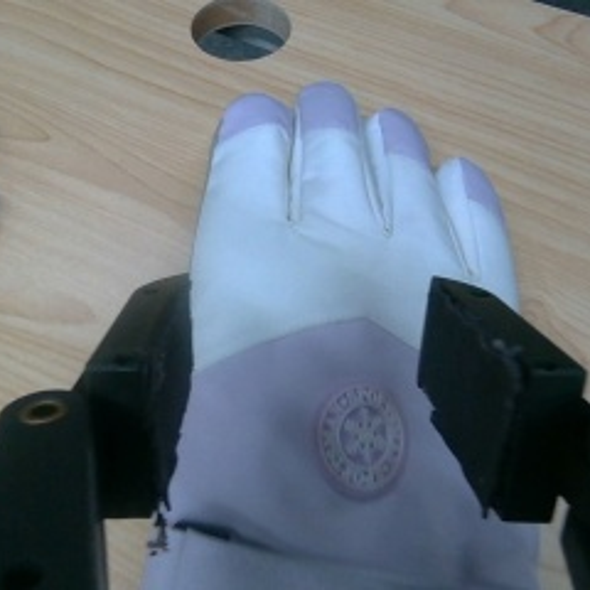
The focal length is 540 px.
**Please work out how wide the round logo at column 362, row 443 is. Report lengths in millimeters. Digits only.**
23

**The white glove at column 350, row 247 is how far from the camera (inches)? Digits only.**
6.4

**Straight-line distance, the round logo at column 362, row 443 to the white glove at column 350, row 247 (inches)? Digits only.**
2.3

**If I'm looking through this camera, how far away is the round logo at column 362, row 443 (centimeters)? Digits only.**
14.0

